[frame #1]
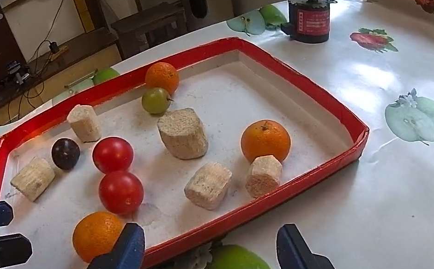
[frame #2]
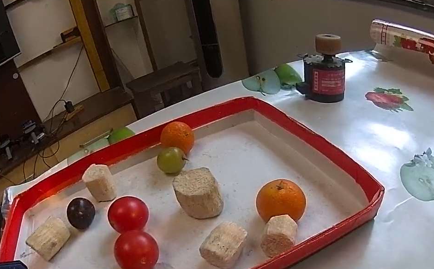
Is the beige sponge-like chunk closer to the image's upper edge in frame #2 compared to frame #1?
no

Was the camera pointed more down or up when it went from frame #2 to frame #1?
down

